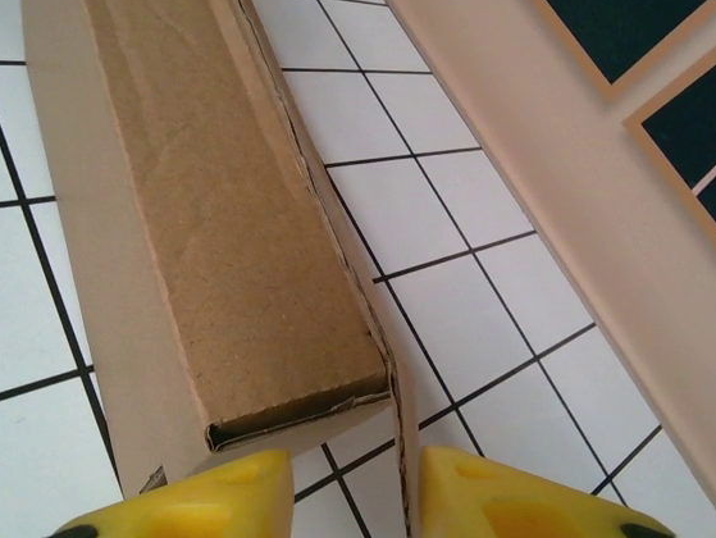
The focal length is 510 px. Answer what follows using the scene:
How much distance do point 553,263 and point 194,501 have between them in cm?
45.3

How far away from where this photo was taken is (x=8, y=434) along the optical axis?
20.9 cm

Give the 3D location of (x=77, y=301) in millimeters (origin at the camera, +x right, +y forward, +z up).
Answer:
(-143, 252, -17)

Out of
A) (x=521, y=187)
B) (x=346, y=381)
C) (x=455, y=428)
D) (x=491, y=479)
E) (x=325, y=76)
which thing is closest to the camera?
(x=491, y=479)

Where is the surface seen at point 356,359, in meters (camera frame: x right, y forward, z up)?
(0.000, 0.127, -0.023)

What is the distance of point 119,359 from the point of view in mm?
180

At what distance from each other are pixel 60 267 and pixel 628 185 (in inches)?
17.50

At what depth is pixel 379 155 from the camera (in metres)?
0.428

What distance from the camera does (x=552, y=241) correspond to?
0.495 m

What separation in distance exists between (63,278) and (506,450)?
0.949ft

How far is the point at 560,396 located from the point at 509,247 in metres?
0.134

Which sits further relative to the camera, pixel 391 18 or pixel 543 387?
pixel 391 18

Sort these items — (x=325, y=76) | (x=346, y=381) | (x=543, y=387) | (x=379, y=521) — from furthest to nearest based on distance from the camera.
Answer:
(x=325, y=76), (x=543, y=387), (x=379, y=521), (x=346, y=381)

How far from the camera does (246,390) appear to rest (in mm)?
113

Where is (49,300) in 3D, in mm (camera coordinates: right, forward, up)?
(-153, 245, -16)

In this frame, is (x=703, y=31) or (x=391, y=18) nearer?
(x=703, y=31)

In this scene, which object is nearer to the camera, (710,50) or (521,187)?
(710,50)

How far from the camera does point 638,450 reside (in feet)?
1.317

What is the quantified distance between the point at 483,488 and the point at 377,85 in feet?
1.486

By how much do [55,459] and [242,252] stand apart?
0.156 m

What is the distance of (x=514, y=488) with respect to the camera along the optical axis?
2.81 inches

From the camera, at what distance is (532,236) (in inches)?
18.79

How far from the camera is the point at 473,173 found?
1.578 feet
